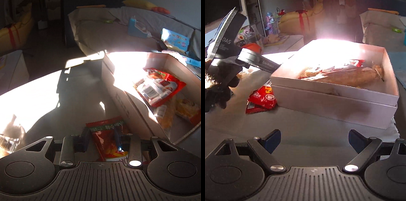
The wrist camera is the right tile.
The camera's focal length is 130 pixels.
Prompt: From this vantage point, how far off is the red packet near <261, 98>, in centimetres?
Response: ~24.5 cm

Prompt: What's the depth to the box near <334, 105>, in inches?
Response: ~7.1 in

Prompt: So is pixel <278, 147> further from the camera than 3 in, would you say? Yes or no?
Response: yes

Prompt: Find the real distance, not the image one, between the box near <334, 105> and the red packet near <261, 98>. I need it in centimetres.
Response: ~14.6 cm

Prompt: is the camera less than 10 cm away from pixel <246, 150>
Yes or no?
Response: yes

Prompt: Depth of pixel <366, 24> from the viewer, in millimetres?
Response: ~1253 mm

